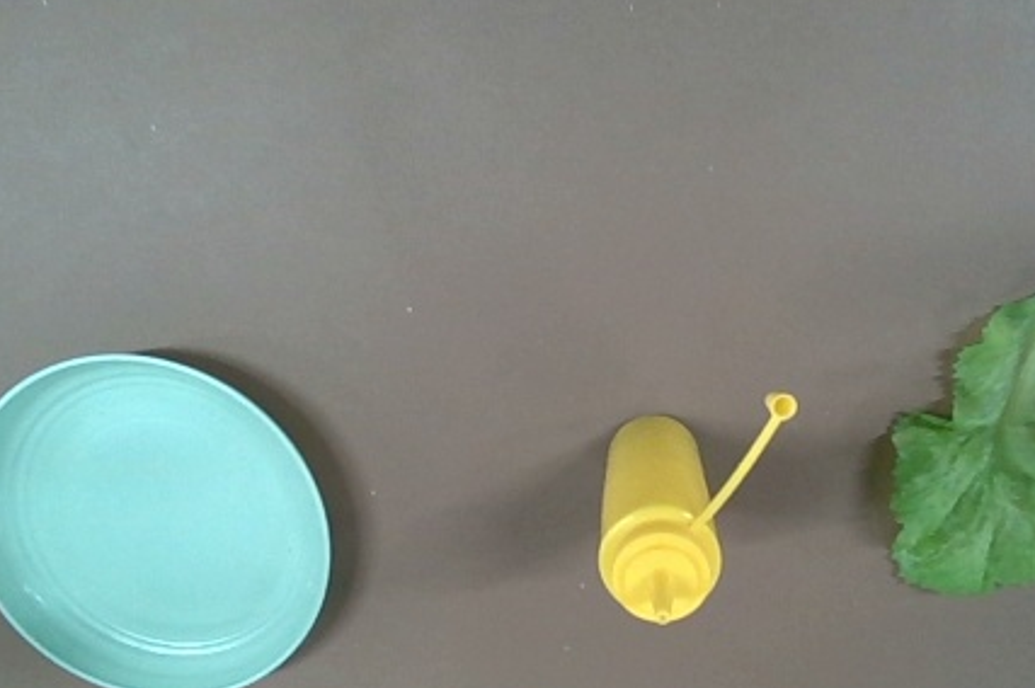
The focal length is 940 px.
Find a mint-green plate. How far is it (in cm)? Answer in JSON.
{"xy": [144, 514], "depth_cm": 51.4}
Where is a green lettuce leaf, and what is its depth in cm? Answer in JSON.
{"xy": [995, 502], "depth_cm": 48.7}
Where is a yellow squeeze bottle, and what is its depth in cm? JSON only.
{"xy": [660, 551], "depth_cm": 35.4}
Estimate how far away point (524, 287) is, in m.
0.471
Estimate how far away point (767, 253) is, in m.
0.462
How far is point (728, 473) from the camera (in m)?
0.498
